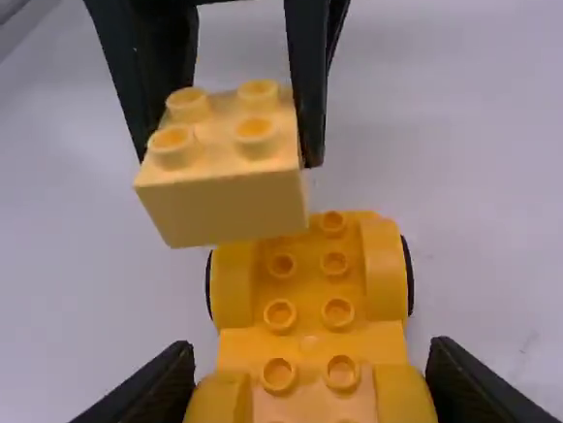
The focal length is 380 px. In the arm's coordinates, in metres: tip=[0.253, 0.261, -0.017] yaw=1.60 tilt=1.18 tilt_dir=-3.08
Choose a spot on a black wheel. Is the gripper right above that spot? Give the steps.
Black wheel: at (207, 280)
Going straight down, the gripper lands at: (314, 362)
Gap right in the picture ≈ -0.031 m
Gap up in the picture ≈ 0.024 m
Picture right, in the arm's axes = (cos(yaw), sin(yaw)) = (cos(1.60), sin(1.60)) = (-0.029, 1.000)
Picture up, in the arm's axes = (-sin(yaw), cos(yaw)) = (-1.000, -0.029)
Move = gap right · picture right + gap up · picture up = -0.031 · (-0.029, 1.000) + 0.024 · (-1.000, -0.029) = (-0.023, -0.032) m
Target = tip + move = (0.253, 0.261) + (-0.023, -0.032) = (0.230, 0.229) m
Length of the move = √((-0.023)² + (-0.032)²) = 0.039 m
Lined up (within 0.02 m)? 0.039 ≥ 0.02, so no
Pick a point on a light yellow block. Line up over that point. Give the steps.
Light yellow block: at (218, 179)
Going straight down, the gripper lands at: (314, 362)
Gap right in the picture ≈ -0.015 m
Gap up in the picture ≈ 0.016 m
Picture right, in the arm's axes = (cos(yaw), sin(yaw)) = (cos(1.60), sin(1.60)) = (-0.029, 1.000)
Picture up, in the arm's axes = (-sin(yaw), cos(yaw)) = (-1.000, -0.029)
Move = gap right · picture right + gap up · picture up = -0.015 · (-0.029, 1.000) + 0.016 · (-1.000, -0.029) = (-0.016, -0.015) m
Target = tip + move = (0.253, 0.261) + (-0.016, -0.015) = (0.237, 0.246) m
Length of the move = √((-0.016)² + (-0.015)²) = 0.022 m
Lined up already (within 0.02 m)? 0.022 ≥ 0.02, so no
